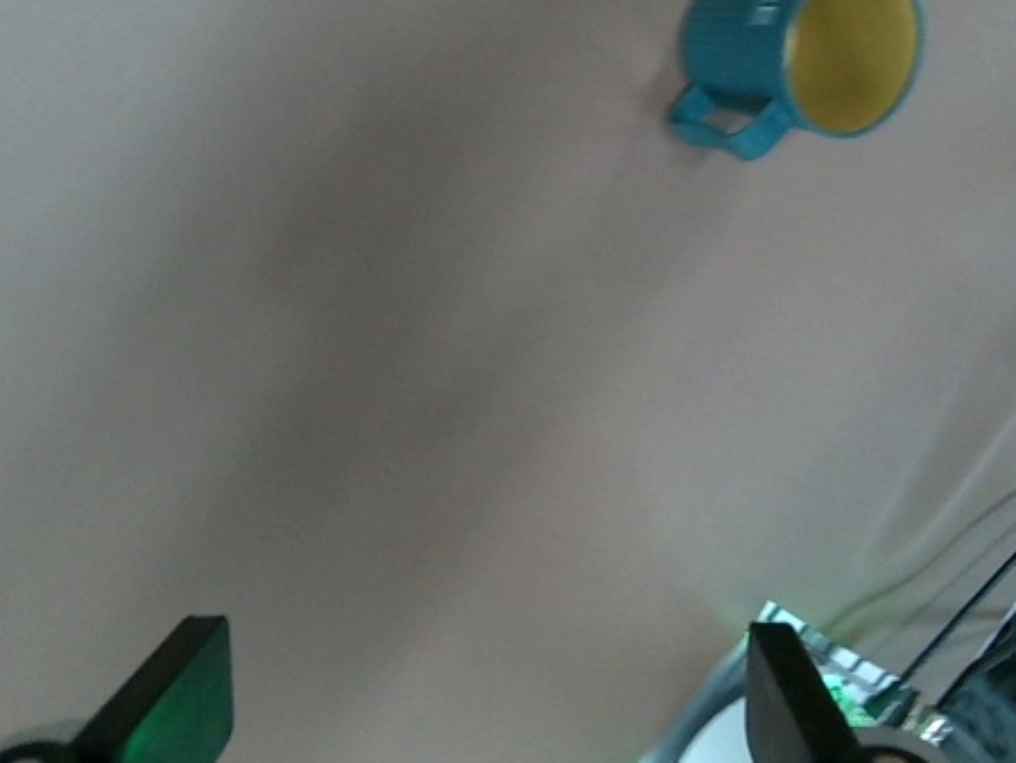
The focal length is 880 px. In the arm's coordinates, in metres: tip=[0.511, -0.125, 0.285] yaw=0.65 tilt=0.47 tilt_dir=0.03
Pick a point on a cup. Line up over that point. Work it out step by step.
Cup: at (849, 75)
Going straight down, the gripper lands at: (292, 249)
Gap right in the picture ≈ 0.264 m
Gap up in the picture ≈ 0.071 m
Picture right, in the arm's axes = (cos(yaw), sin(yaw)) = (cos(0.65), sin(0.65)) = (0.796, 0.605)
Picture up, in the arm's axes = (-sin(yaw), cos(yaw)) = (-0.605, 0.796)
Move = gap right · picture right + gap up · picture up = 0.264 · (0.796, 0.605) + 0.071 · (-0.605, 0.796) = (0.167, 0.216) m
Target = tip + move = (0.511, -0.125) + (0.167, 0.216) = (0.678, 0.091) m
Length of the move = √(0.167² + 0.216²) = 0.273 m
Lined up already (within 0.02 m)? 0.273 ≥ 0.02, so no
